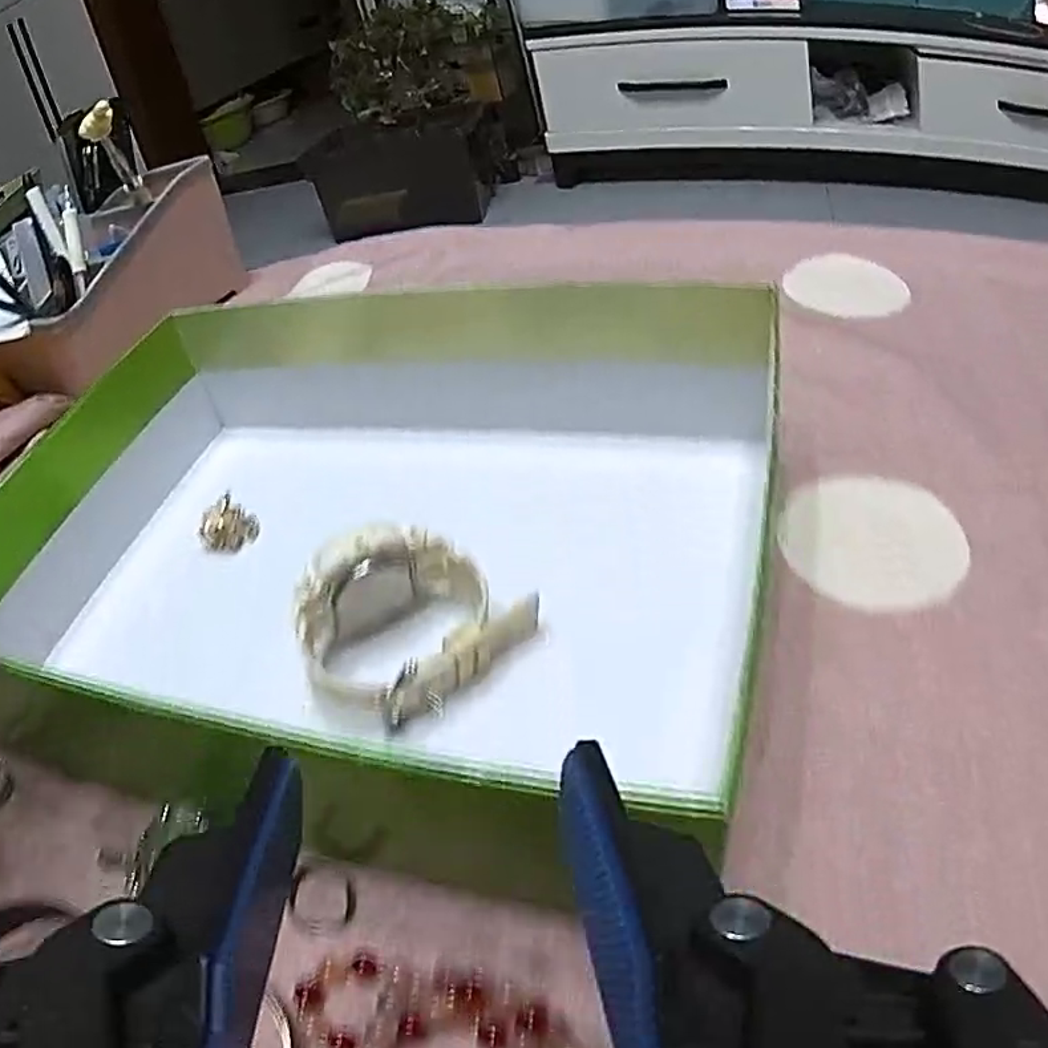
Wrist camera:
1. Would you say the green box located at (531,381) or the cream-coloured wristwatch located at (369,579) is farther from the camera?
The green box
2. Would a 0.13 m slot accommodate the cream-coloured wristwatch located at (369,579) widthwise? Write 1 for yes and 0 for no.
1
